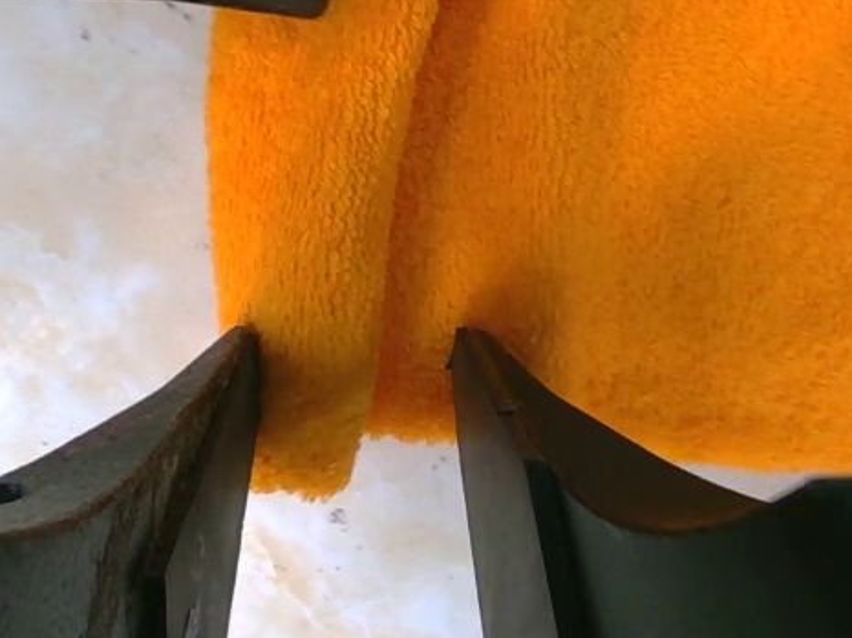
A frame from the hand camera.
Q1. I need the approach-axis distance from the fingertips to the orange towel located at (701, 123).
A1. 18 mm

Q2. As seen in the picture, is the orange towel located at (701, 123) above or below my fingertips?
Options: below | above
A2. above

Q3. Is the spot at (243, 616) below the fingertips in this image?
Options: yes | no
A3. yes

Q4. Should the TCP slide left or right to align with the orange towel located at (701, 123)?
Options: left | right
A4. right

